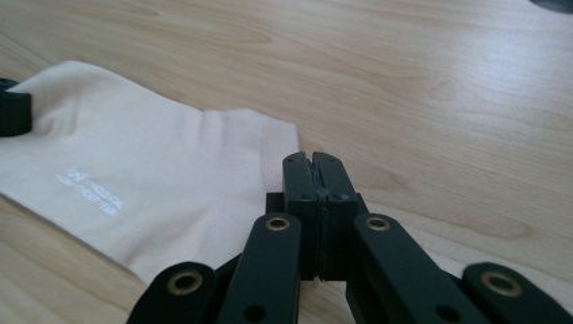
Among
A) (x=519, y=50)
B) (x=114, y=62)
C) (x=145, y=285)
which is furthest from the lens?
(x=114, y=62)

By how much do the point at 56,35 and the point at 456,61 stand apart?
279 mm

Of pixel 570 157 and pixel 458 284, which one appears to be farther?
pixel 570 157

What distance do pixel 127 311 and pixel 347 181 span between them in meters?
0.100

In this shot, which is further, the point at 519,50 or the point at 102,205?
the point at 519,50

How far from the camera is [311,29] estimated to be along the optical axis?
186 millimetres

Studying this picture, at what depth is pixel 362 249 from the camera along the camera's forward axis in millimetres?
67

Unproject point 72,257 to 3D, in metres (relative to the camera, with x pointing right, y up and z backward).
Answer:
(-0.094, -0.042, -0.128)

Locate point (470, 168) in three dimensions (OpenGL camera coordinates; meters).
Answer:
(0.079, -0.003, -0.124)

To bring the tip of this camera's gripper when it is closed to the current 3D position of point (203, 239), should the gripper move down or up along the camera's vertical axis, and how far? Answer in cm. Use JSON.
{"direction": "down", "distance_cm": 2.0}

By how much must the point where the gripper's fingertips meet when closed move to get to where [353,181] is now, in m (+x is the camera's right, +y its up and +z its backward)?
(0.021, -0.002, -0.016)

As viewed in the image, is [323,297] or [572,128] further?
[572,128]

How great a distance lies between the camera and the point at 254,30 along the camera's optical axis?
0.634 feet

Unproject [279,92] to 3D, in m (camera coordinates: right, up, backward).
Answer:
(-0.004, 0.038, -0.162)

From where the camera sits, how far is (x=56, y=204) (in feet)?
0.416

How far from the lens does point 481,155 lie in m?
0.127

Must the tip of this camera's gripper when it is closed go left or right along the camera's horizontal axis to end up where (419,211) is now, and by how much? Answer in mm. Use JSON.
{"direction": "right", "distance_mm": 45}

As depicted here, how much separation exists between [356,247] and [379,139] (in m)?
0.078

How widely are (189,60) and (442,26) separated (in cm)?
15.5

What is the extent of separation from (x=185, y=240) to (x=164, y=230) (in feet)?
0.033

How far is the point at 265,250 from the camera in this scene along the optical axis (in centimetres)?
6.3

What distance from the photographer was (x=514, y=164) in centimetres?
12.3

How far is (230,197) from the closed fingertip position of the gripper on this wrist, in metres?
0.031

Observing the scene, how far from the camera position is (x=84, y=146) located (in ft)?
0.503

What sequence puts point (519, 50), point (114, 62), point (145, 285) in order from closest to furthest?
point (145, 285) < point (519, 50) < point (114, 62)

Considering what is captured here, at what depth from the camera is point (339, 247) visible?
78 mm

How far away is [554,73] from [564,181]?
0.203 feet
